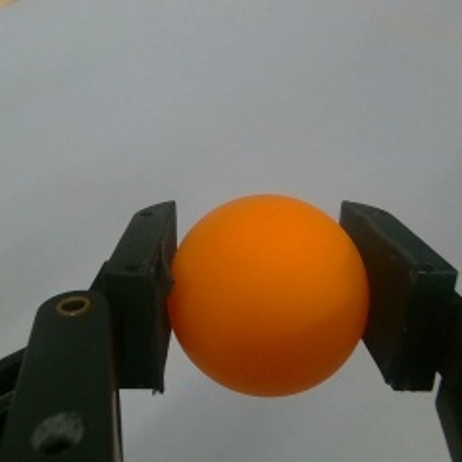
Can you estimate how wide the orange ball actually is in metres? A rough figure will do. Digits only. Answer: 0.04
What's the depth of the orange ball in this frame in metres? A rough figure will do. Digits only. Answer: 0.08
